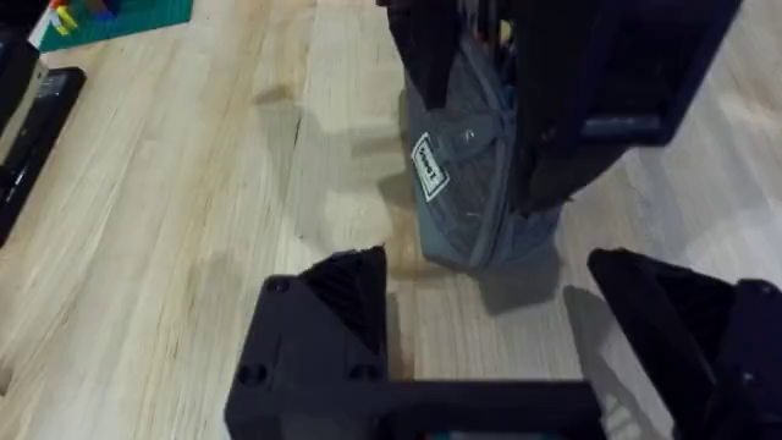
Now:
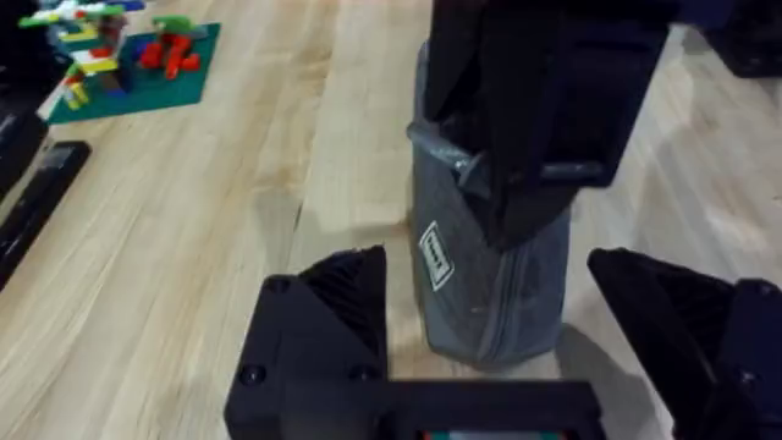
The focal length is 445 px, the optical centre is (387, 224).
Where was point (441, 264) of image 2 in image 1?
[435, 175]
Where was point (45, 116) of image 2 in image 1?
[37, 43]
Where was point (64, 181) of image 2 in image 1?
[63, 109]
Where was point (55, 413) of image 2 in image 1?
[82, 324]
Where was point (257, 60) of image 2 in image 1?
out of view
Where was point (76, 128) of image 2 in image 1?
[68, 55]
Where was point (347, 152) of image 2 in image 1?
[344, 65]
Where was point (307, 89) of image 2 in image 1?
[299, 2]
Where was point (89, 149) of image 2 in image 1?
[84, 76]
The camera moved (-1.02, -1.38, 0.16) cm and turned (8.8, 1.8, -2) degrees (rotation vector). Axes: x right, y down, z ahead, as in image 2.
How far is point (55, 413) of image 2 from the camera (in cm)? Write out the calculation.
Match in image 1: (82, 324)
Lens distortion: small
With the camera's turn undone = (82, 324) rotated by (-8.8, -1.8, 2) degrees = (41, 390)
Disparity in y = 390 − 413 = -23 px
Pixels from centre = 390 − 224 = 166 px
Depth = (focal length × move down − pixels from centre × move ahead) / disparity = (445 × (-1.38) − 166 × 0.16) / (-23) = (-614.1 − 26.56) / (-23) = -640.66 / (-23) = 27.9 cm
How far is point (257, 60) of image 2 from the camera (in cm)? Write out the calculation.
Match in image 1: out of view, so can't triangulate
Depth ≈ 49.8 cm
